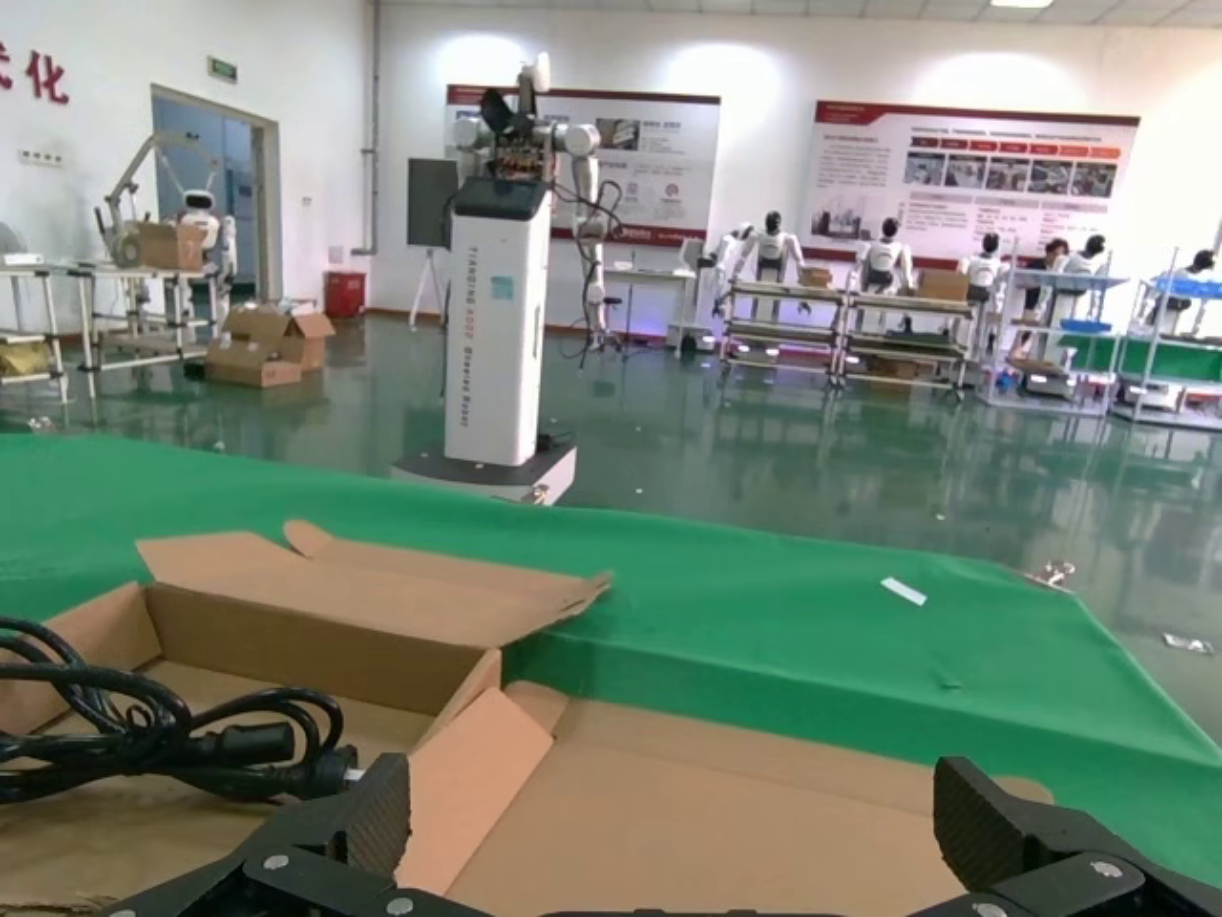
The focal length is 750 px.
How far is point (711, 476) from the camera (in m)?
3.54
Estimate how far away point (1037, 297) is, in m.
5.51
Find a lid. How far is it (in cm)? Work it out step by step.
Location: (455, 606)
Endpoints: (142, 554), (563, 617)
Apparent span = √((563 − 142)² + (617 − 554)²) = 426 px
Physical span ≈ 31.0 cm
Distance from the camera = focal length × physical span ÷ apparent span = 750 × 31.0 ÷ 426 = 54.6 cm
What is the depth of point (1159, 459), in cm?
439.7
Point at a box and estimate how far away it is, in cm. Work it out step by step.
Location: (940, 285)
Endpoints: (920, 282), (967, 287)
Apparent span = √((967 − 920)² + (287 − 282)²) = 47 px
Physical span ≈ 34.3 cm
Distance from the camera = focal length × physical span ÷ apparent span = 750 × 34.3 ÷ 47 = 547.3 cm
